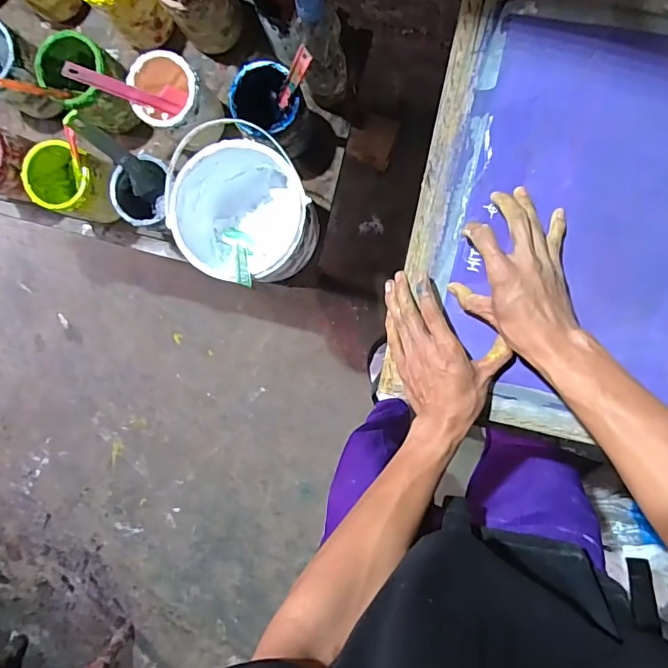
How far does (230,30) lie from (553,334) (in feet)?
2.370

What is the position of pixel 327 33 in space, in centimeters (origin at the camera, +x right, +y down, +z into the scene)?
(-0.9, -38.8, 60.9)

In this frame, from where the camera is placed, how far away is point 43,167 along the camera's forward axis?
760 mm

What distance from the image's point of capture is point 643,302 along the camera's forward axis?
1.631 ft

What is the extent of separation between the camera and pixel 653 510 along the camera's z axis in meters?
0.343

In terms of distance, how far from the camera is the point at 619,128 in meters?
0.465

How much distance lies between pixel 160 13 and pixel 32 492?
1.519 metres

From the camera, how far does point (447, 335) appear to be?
0.476 meters

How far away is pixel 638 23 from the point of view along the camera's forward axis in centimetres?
45.4

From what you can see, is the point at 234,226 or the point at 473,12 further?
the point at 234,226

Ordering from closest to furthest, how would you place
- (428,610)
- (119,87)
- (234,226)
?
(428,610)
(119,87)
(234,226)

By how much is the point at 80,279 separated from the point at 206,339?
1.497 feet

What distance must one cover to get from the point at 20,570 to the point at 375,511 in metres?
1.903

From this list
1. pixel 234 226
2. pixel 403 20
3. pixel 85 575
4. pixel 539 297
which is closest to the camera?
pixel 539 297

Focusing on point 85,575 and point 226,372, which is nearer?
point 226,372

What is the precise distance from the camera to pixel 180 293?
141.3cm

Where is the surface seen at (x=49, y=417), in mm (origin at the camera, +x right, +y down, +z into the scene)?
(-932, 273, 1546)

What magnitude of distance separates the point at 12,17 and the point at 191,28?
1.357 feet

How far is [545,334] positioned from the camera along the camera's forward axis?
1.410 feet

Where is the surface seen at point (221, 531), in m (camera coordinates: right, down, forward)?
(-0.363, 0.638, 1.527)

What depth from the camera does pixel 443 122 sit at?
0.496 meters

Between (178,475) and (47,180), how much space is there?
100.7cm

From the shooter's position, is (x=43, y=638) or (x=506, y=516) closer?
(x=506, y=516)
